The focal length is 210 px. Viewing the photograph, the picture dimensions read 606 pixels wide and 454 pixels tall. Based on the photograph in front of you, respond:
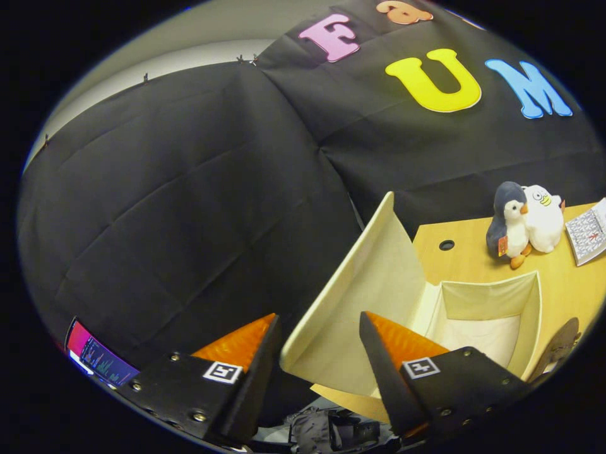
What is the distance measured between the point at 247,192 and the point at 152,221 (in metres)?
0.329

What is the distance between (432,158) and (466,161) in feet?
0.464

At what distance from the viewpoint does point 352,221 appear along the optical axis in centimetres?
95.2

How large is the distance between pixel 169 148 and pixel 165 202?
19.5 cm

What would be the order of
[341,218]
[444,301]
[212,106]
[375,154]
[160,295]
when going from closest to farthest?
[444,301]
[160,295]
[212,106]
[375,154]
[341,218]

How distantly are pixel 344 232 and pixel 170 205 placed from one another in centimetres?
71.2

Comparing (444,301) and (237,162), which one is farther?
(237,162)

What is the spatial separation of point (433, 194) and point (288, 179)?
0.592m

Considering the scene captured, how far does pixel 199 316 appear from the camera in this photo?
1.708ft

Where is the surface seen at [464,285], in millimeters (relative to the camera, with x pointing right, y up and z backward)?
(277, -115, -264)

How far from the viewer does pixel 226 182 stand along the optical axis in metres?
0.622

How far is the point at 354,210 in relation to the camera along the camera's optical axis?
981 mm

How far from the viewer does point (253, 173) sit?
26.83 inches

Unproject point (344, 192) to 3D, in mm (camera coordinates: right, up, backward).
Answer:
(190, 185, -937)

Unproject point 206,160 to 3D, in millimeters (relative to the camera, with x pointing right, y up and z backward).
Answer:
(-312, 244, -580)

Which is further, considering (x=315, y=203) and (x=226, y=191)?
(x=315, y=203)

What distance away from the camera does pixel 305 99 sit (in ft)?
2.564

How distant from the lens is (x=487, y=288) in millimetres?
228

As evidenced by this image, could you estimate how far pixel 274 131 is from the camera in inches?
28.93

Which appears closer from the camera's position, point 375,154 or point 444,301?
point 444,301

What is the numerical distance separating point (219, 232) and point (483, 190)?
0.966 metres

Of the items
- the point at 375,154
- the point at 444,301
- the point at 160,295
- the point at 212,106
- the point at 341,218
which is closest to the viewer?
the point at 444,301

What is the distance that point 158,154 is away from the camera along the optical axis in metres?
0.473
